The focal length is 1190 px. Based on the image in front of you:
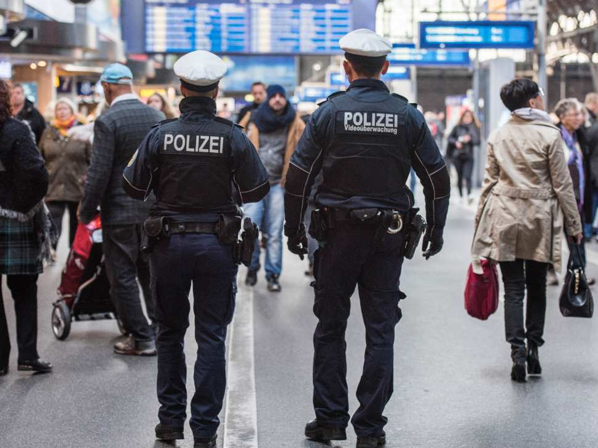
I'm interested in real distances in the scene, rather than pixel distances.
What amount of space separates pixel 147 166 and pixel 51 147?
6385 millimetres

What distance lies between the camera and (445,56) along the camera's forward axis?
2671 centimetres

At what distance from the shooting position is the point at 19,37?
717 inches

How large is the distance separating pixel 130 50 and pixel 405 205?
18.6 m

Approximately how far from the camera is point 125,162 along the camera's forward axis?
7093 millimetres

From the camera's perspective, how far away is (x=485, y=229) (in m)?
6.79

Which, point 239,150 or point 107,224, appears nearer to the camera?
point 239,150

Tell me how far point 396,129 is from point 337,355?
104 cm

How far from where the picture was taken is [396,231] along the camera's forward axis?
16.9 feet

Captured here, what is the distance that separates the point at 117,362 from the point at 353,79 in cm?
289

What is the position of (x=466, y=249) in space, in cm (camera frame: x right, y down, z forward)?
(200, 30, 1414)

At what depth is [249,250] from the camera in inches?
207

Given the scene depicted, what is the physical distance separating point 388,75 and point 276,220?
22.7m

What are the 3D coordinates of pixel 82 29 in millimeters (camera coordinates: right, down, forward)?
(-3696, -3334, 20312)

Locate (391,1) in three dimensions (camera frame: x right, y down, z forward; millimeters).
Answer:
(5468, -13126, 69863)

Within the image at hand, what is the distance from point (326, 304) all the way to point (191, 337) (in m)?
3.24

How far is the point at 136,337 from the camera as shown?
24.7 ft

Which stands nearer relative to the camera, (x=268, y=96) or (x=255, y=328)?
(x=255, y=328)

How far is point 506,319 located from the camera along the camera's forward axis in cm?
669

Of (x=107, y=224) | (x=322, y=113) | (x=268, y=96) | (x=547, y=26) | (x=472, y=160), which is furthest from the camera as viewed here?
(x=547, y=26)

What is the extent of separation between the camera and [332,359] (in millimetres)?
5274

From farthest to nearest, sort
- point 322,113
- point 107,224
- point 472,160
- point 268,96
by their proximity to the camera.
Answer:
1. point 472,160
2. point 268,96
3. point 107,224
4. point 322,113

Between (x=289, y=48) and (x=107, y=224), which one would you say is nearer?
(x=107, y=224)
